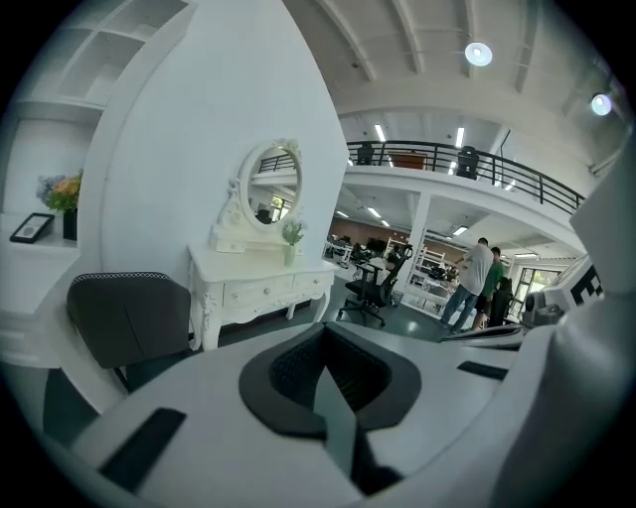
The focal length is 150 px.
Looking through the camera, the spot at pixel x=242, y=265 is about 27 in away.
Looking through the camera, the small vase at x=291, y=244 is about 33 in away.
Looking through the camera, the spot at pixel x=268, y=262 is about 33 in away.
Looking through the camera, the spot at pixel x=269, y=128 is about 32 in away.
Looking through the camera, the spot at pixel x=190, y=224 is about 26 in away.
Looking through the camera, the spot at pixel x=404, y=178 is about 110 in away.
